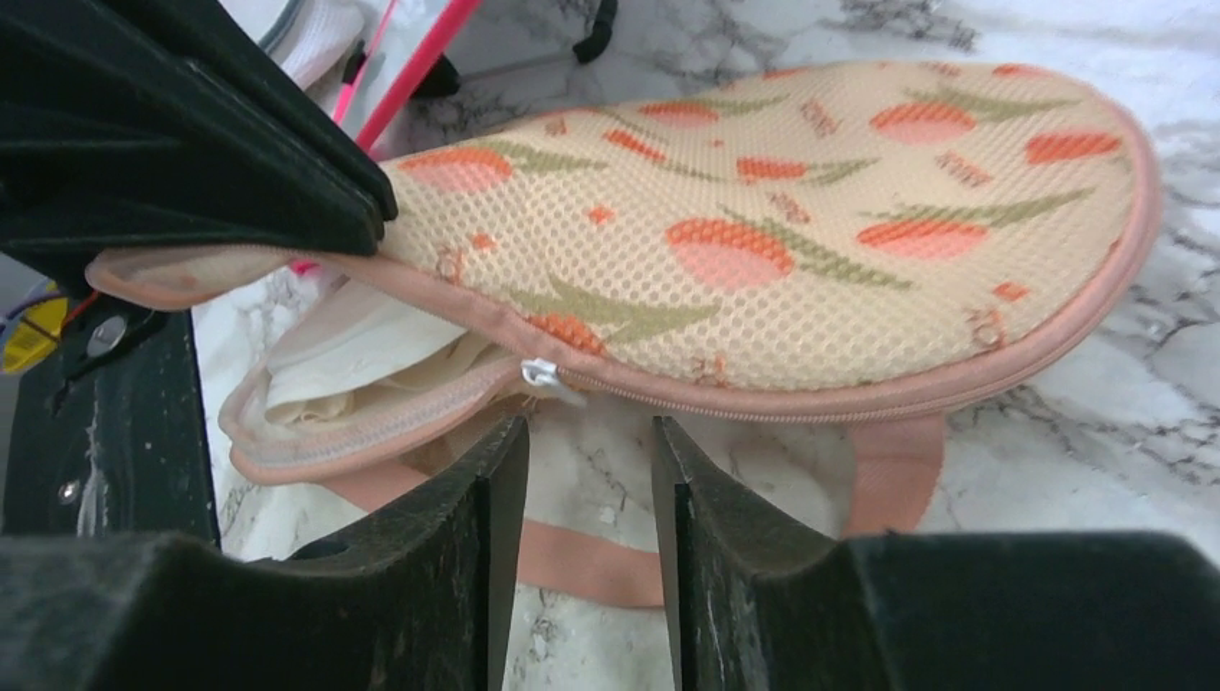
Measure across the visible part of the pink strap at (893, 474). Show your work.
True size ≈ 2.0 cm
Opposite edges: (856, 473), (938, 477)
Apparent size = √((938 − 856)² + (477 − 473)²) = 82 px
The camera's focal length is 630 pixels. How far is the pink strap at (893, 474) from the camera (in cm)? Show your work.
Distance = focal length × true size ÷ apparent size = 630 × 2.0 ÷ 82 = 15.4 cm
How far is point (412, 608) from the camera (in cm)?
6.4
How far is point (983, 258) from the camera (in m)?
0.137
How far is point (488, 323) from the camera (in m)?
0.146
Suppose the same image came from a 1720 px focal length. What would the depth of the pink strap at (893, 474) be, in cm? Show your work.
Distance = focal length × true size ÷ apparent size = 1720 × 2.0 ÷ 82 = 42.0 cm
